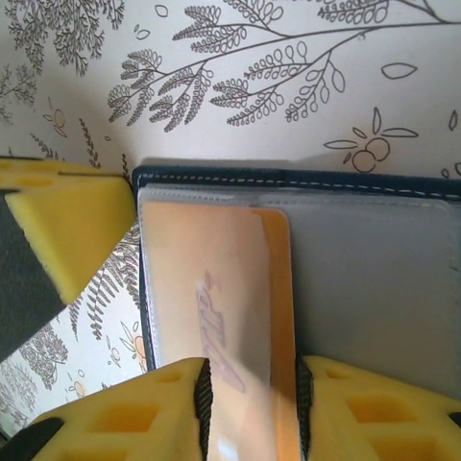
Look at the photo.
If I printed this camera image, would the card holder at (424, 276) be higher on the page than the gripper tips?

Yes

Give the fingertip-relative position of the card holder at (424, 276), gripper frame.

34 millimeters to the right, then 31 millimeters up, then 5 millimeters back

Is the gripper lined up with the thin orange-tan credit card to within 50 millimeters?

Yes

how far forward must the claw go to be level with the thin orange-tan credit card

16 millimeters

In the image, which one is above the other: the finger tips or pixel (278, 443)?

The finger tips

